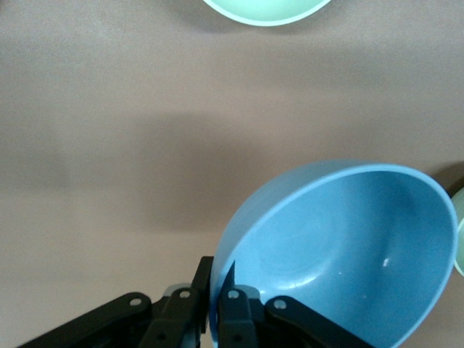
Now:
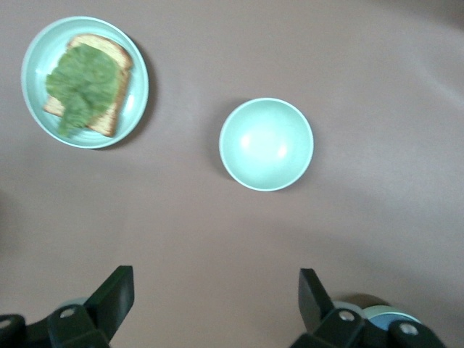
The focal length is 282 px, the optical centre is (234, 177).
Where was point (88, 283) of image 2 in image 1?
[56, 257]
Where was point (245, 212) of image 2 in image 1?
[255, 88]
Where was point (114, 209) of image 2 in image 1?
[36, 146]
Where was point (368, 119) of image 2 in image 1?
out of view
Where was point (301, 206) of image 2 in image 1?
[353, 50]
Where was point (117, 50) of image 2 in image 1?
out of view
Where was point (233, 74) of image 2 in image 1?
out of view
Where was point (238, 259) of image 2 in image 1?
[262, 169]
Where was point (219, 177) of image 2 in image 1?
[191, 33]
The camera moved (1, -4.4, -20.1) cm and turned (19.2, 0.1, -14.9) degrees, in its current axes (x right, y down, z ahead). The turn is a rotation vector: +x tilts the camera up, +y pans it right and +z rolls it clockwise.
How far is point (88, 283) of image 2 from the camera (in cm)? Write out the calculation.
Match in image 1: (56, 257)
Lens distortion: small
With the camera's turn undone = (56, 257) rotated by (-19.2, -0.1, 14.9) degrees = (1, 313)
Shift in x = 1 - 88 = -87 px
Pixels from centre = 1 - 234 = -233 px
Depth = (focal length * move right - pixels from centre * move ahead) / shift = (282 * 1 - (-233) * (-20.1)) / (-87) = (282 - 4683.3) / (-87) = -4401.3 / (-87) = 50.6 cm
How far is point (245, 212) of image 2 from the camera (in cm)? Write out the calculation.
Match in image 1: (255, 88)
Lens distortion: small
With the camera's turn undone = (255, 88) rotated by (-19.2, -0.1, 14.9) degrees = (263, 192)
Shift in y = 192 - 212 = -20 px
Pixels from centre = 192 - 177 = 15 px
Depth = (focal length * move down - pixels from centre * move ahead) / shift = (282 * (-4.4) - 15 * (-20.1)) / (-20) = (-1240.8 - (-301.5)) / (-20) = -939.3 / (-20) = 47.0 cm
